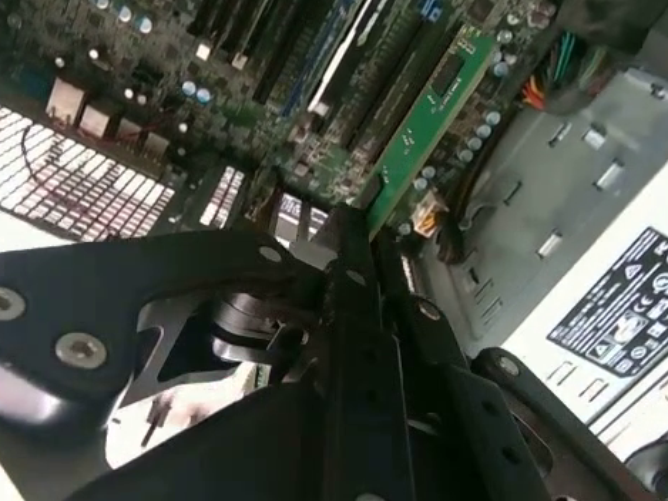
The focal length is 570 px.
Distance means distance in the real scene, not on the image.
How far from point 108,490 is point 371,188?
0.12 meters

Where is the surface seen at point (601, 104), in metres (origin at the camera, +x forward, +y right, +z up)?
(0.273, 0.128, 0.069)

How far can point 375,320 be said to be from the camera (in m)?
0.11

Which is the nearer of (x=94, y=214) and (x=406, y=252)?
(x=94, y=214)

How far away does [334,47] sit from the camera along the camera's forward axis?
0.27 m

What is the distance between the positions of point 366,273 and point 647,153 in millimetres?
159

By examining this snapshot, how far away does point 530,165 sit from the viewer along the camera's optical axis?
31.1 cm

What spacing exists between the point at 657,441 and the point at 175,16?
525 millimetres

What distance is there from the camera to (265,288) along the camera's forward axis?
111mm

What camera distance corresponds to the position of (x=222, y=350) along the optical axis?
0.360 ft

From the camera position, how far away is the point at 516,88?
12.70 inches

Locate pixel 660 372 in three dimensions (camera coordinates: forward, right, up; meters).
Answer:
(0.256, 0.149, -0.056)

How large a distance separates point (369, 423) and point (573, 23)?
0.885ft

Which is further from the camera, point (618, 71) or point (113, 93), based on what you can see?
point (113, 93)

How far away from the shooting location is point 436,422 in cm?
9.8

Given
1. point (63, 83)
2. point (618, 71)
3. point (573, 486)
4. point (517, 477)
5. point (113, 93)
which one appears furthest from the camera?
point (113, 93)

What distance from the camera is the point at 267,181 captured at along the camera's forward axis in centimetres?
33.9

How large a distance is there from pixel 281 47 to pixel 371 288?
244 millimetres

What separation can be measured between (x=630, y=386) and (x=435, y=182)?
0.17m

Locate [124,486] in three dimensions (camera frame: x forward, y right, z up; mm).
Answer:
(62, -24, -27)

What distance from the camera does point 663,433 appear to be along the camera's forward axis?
0.50 m

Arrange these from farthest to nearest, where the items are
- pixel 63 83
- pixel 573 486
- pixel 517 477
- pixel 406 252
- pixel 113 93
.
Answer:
pixel 406 252 > pixel 113 93 > pixel 63 83 > pixel 573 486 > pixel 517 477

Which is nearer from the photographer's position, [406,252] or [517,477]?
[517,477]
